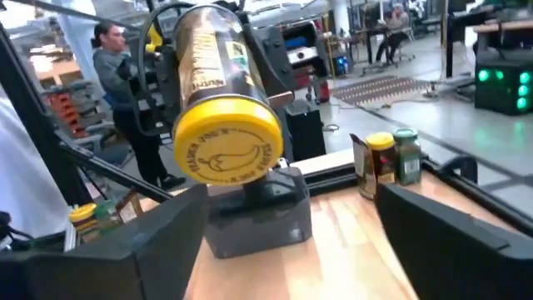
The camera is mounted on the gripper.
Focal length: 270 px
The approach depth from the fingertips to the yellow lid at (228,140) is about 1.2 centimetres.
